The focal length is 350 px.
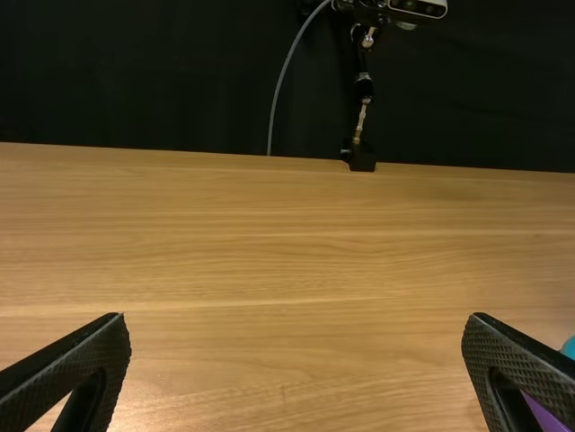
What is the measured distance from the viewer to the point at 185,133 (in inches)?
25.04

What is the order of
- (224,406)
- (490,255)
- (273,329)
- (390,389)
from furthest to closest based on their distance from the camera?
(490,255) > (273,329) > (390,389) > (224,406)

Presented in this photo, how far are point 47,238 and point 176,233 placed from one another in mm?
126

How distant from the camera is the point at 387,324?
0.315m

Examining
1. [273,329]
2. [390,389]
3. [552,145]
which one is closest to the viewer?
[390,389]

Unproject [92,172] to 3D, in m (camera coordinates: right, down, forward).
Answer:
(-0.275, -0.058, 0.483)

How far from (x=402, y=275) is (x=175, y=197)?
295 mm

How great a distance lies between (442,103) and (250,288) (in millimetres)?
595

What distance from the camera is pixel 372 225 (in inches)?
18.21

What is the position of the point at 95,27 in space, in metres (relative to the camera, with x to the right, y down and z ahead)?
(-0.301, -0.289, 0.538)

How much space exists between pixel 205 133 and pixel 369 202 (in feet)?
1.070

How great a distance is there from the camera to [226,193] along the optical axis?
485 mm

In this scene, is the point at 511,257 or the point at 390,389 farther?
the point at 511,257

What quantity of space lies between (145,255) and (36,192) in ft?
0.625

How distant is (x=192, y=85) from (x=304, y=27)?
0.209m

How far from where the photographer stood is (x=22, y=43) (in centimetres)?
53.4

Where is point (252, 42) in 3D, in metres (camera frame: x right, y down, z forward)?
(-0.064, -0.286, 0.582)

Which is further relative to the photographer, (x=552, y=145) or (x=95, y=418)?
(x=552, y=145)

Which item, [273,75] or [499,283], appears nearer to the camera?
[499,283]

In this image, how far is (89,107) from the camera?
1.941 ft

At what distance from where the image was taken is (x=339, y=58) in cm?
61.4

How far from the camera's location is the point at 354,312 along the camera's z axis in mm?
323

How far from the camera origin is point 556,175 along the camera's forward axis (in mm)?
753
